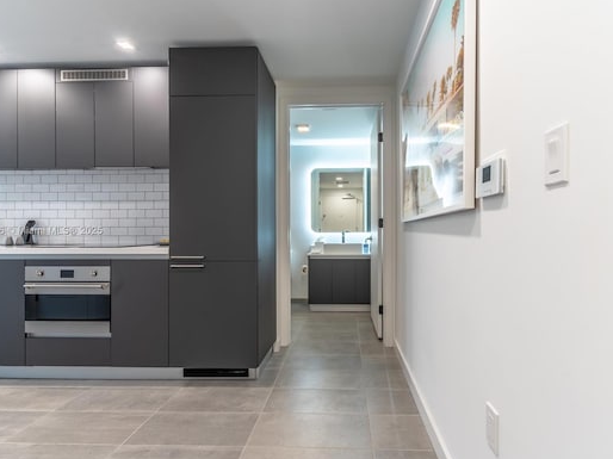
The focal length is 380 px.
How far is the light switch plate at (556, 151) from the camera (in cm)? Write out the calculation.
Edges: (556, 126), (556, 185)
Physical span ≈ 12.3 cm
Apparent span = 185 - 126 = 59 px
Distance from the camera = focal length × physical span / apparent span = 380 × 12.3 / 59 = 79.2 cm
